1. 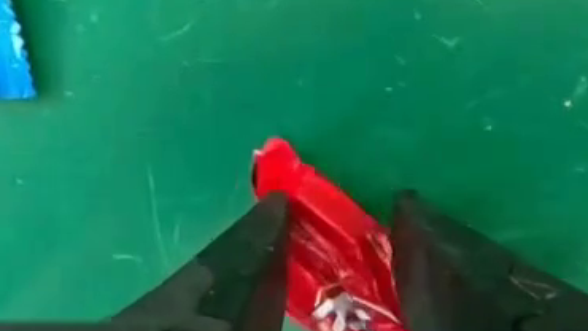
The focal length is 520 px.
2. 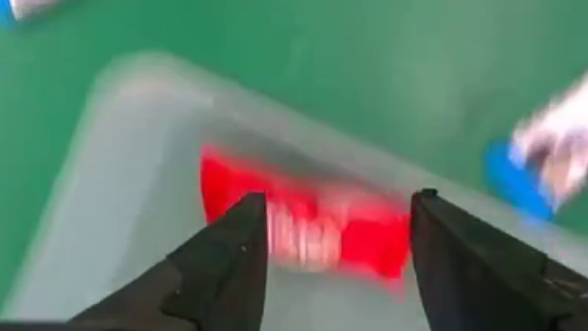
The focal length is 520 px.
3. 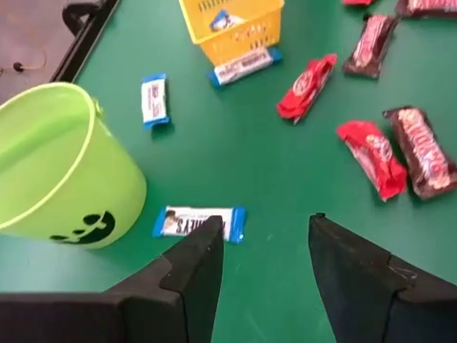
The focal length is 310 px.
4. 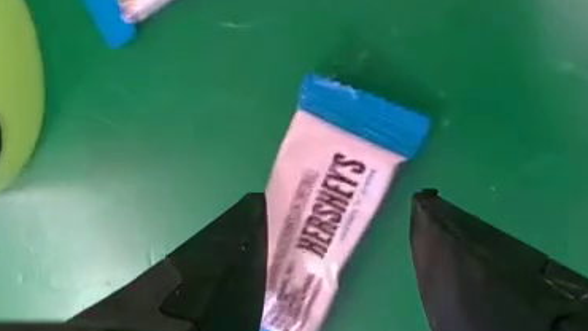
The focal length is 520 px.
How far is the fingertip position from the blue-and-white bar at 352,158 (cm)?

2.6

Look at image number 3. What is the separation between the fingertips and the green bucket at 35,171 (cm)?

32.2

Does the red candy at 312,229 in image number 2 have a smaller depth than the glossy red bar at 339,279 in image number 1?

No

